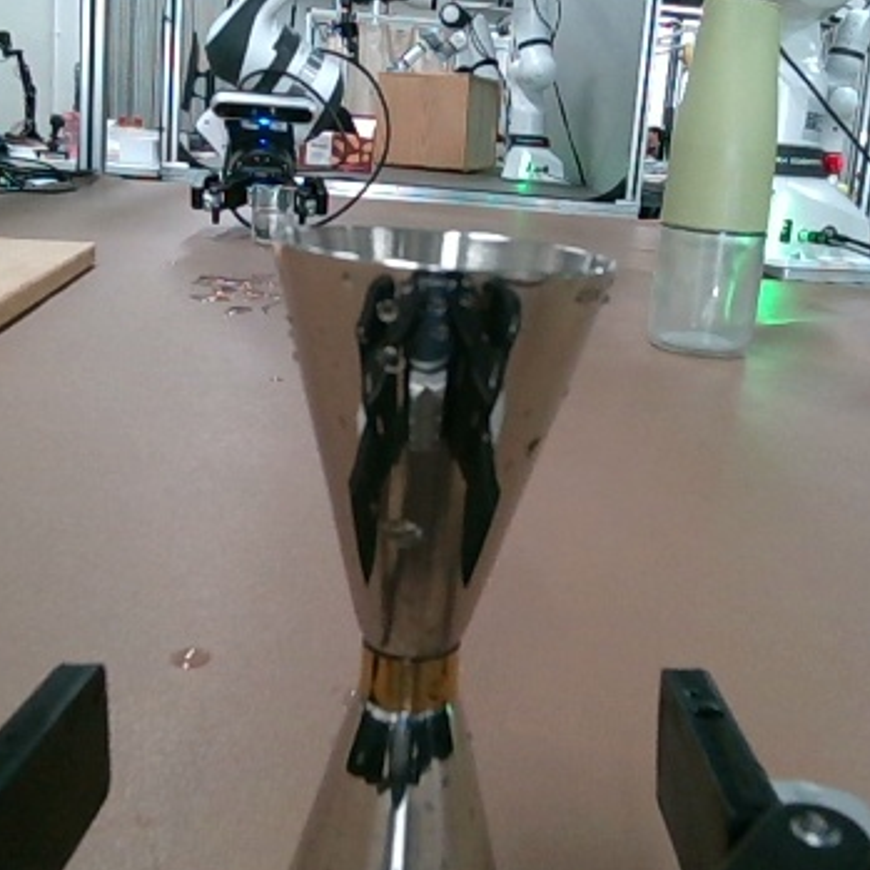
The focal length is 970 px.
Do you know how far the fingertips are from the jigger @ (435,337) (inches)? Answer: Around 3.1 inches, I'd say.
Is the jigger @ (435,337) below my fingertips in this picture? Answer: No.
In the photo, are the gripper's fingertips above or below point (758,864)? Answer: The gripper's fingertips appear above point (758,864) in the photo.
